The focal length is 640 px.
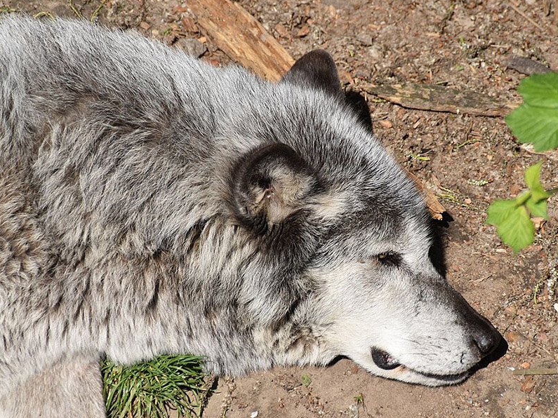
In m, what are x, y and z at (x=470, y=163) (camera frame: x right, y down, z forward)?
(1.70, -0.41, 5.67)

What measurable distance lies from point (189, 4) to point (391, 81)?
80.5 inches

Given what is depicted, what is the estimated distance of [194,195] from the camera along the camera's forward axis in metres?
3.82

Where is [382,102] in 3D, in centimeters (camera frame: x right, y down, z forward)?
(96, -99, 596)

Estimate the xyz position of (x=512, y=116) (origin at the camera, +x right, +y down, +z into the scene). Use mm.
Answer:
(1174, -469, 3236)

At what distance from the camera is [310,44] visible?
6.26 meters

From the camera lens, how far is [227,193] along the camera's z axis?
3764 mm

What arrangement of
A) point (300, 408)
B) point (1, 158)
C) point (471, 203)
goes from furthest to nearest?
point (471, 203) → point (300, 408) → point (1, 158)

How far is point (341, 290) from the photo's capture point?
3979 millimetres

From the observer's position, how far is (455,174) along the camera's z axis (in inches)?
222

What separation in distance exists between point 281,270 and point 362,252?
0.52 meters

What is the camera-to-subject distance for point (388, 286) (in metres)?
4.07

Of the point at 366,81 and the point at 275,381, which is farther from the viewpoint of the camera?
the point at 366,81

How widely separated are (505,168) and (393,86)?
1.26 m

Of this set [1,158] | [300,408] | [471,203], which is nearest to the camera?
[1,158]

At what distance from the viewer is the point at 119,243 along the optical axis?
12.7ft

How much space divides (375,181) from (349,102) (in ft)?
6.60

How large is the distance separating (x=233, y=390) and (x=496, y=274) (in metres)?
2.26

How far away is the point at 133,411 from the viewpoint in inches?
176

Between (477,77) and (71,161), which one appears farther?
(477,77)

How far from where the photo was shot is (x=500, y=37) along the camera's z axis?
6300mm

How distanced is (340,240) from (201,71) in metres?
1.50

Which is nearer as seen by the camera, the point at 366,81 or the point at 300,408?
the point at 300,408
